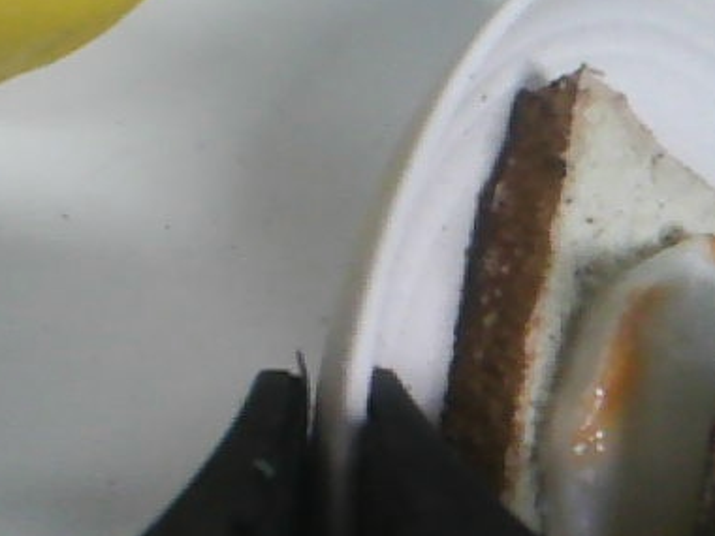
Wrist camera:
Prompt: Between pixel <275, 339> and pixel <4, 504>, which is nearer the lens?
Response: pixel <4, 504>

Prompt: At what distance from the camera does pixel <700, 268> appear in centimetres? Just the number.
Response: 15.5

Prompt: How far is pixel <700, 268> away from pixel <104, 243> in centimetres? Just the number.
Response: 11.3

Prompt: Compute the depth difference, pixel <2, 6> minus pixel <217, 457>. Measure in centimetres. Just the number.
Response: 2.9

Prompt: please estimate depth for pixel <104, 243>
Measure in centimetres. Just the number.
Response: 18.8

Prompt: camera to pixel <668, 433> distance pls
Measure in centimetres. Just the number.
Response: 14.8

